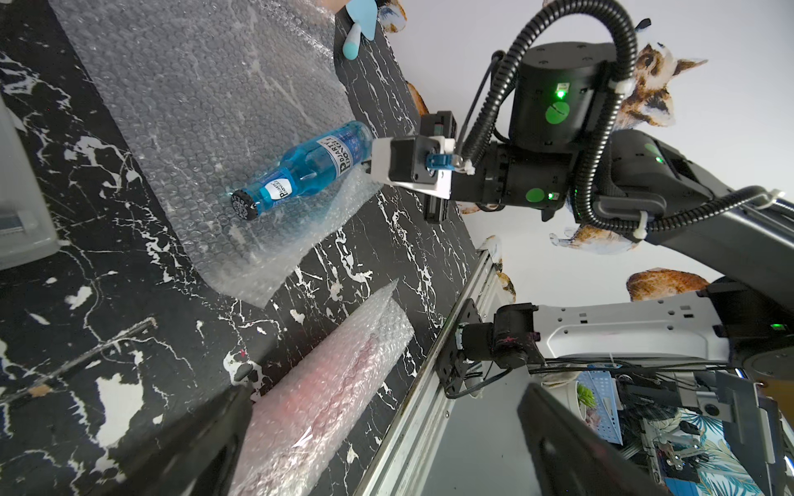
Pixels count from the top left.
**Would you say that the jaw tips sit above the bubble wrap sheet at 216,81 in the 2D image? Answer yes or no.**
no

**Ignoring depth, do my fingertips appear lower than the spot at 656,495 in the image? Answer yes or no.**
no

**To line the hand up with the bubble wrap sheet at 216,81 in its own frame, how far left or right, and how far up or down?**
left by 181 mm, then up by 97 mm

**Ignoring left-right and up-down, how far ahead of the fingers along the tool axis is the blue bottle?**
235 mm

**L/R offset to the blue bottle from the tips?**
left by 70 mm

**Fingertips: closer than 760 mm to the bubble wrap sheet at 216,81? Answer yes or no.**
yes

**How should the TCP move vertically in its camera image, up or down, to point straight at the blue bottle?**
up

